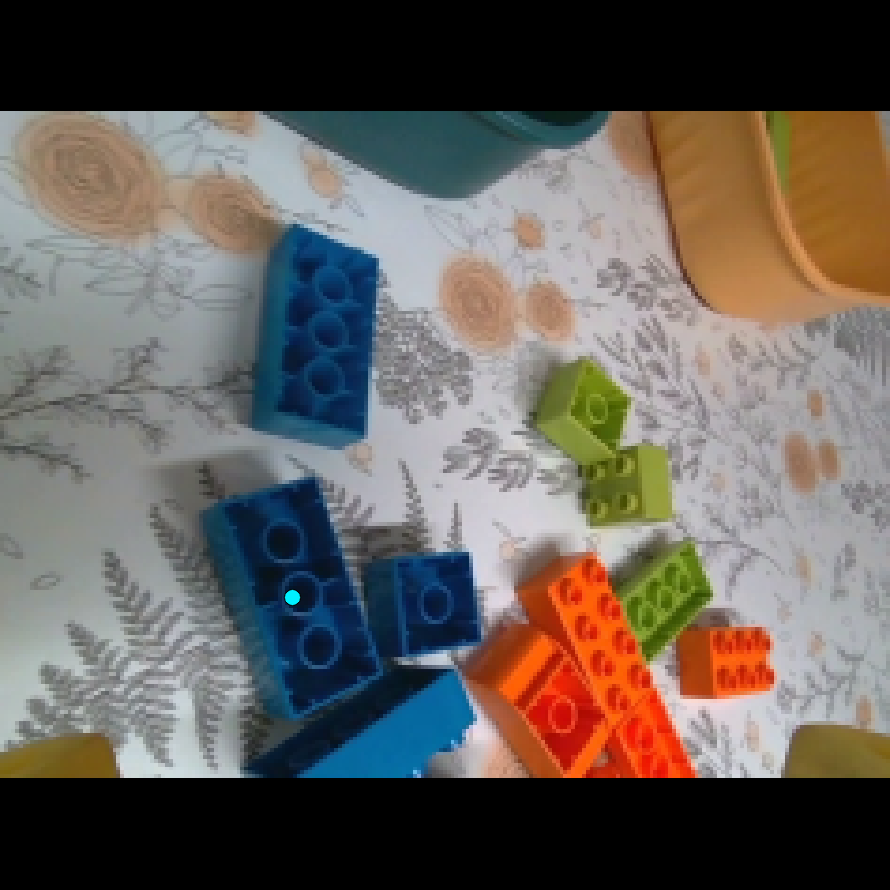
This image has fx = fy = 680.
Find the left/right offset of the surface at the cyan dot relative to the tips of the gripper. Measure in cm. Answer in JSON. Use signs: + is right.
{"right_cm": -4.6}
